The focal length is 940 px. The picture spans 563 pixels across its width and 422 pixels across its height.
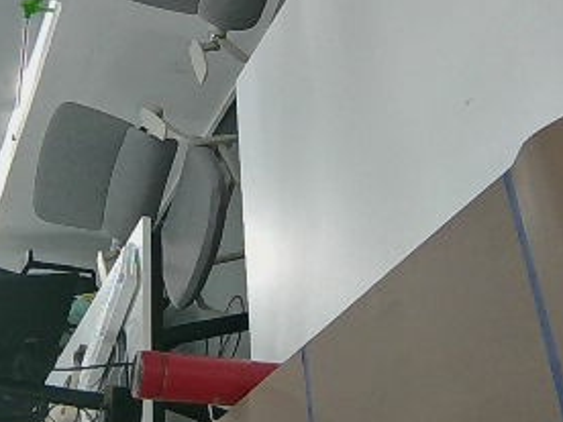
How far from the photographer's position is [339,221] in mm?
1286

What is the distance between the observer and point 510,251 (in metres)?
0.77

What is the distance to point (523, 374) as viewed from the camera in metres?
0.74

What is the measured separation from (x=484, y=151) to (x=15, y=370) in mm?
1517

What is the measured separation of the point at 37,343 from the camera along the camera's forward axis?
2178 millimetres

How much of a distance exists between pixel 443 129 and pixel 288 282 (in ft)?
1.41

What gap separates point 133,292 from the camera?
225.9 cm

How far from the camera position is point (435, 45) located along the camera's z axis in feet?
3.66

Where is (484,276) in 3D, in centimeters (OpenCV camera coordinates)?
(16.8, 5.4, 79.8)

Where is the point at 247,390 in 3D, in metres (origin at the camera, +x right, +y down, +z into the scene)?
(-0.046, 0.243, 1.304)

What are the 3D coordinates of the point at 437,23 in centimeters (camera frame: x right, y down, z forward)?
(18.6, -22.5, 112.2)

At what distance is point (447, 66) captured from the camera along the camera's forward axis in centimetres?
108.6

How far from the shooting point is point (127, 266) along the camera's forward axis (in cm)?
230.7

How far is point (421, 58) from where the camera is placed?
3.764 feet

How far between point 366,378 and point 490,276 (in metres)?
0.22

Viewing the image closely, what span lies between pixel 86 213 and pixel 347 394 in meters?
2.28
